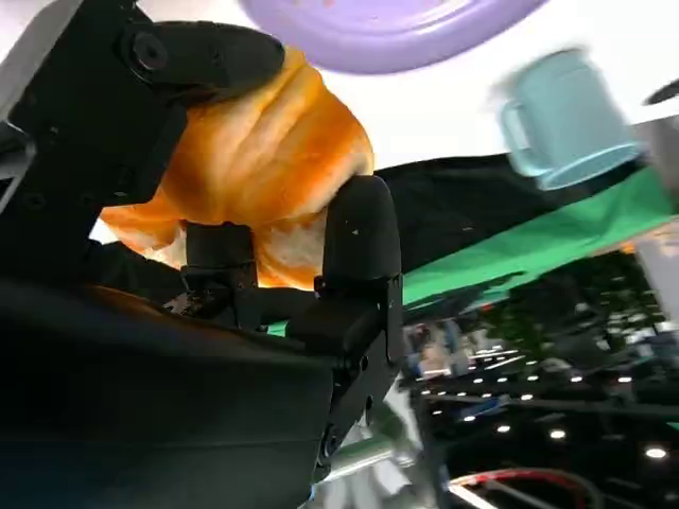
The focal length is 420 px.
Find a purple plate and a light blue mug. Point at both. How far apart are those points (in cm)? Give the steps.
Purple plate: pixel (352, 36), depth ≈ 23.9 cm
Light blue mug: pixel (559, 110), depth ≈ 33.3 cm
Gap across the image ≈ 17.0 cm
Depth gap = 33.3 - 23.9 = 9.4 cm
Straight-line distance = √(gap across the image² + depth gap²) = √(17.0² + 9.4²) = 19.4 cm
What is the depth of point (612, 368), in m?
2.332
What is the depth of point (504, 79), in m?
0.361
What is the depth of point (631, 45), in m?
0.369
